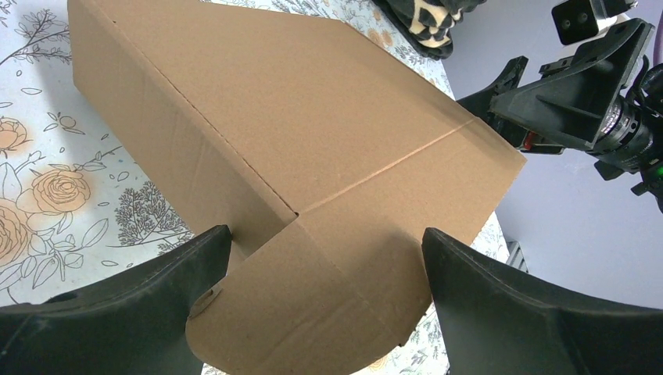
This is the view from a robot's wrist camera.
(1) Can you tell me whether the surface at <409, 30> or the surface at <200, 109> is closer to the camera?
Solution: The surface at <200, 109>
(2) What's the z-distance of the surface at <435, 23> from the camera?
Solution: 0.554 meters
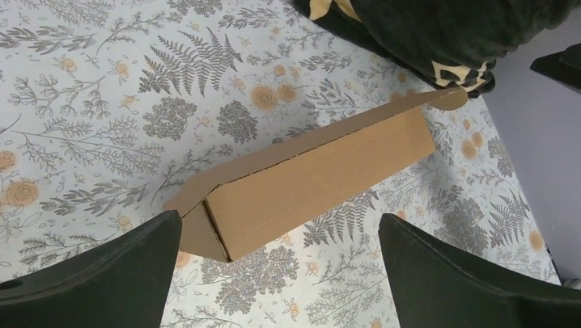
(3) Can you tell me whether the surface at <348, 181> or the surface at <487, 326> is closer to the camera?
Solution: The surface at <487, 326>
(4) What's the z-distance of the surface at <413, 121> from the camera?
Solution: 0.369 meters
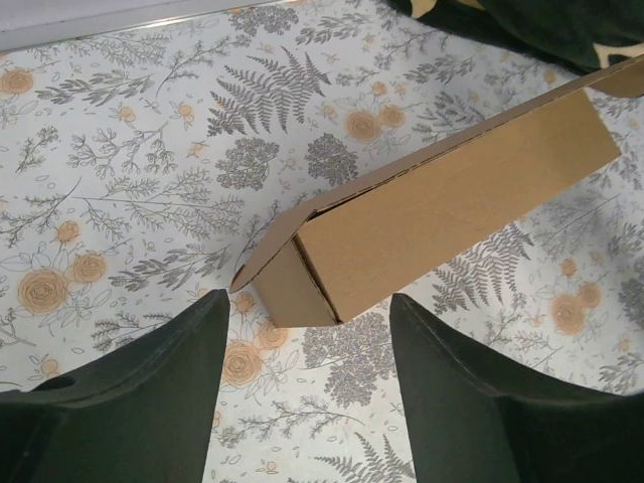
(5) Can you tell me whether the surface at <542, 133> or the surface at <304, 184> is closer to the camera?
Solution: The surface at <542, 133>
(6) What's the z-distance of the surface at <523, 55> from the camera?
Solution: 0.586 meters
